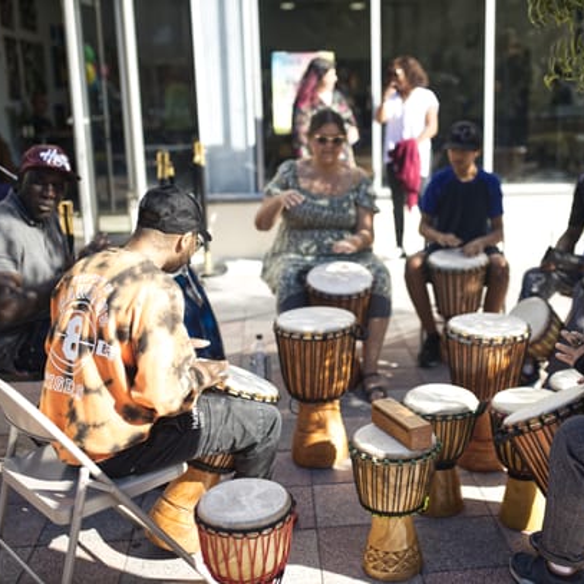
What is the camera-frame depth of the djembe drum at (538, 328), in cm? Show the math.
Edge pixels: (522, 299), (548, 359)
Real span across the line of sight: about 33.6 cm
Span in the image = sqrt((548 - 522)^2 + (359 - 299)^2) = 65 px
Focal length: about 810 px
Depth = focal length * real span / span in the image = 810 * 33.6 / 65 = 418.7 cm
